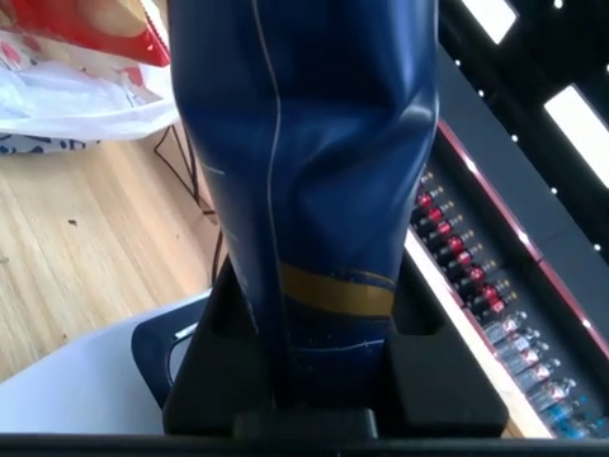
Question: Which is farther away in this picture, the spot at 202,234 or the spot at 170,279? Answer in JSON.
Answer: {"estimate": "spot at 202,234"}

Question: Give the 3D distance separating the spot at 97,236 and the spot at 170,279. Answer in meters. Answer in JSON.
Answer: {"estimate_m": 0.070}

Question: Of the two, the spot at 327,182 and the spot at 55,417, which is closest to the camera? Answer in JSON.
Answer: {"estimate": "spot at 327,182"}

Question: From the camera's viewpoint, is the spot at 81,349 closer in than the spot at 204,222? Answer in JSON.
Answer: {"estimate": true}

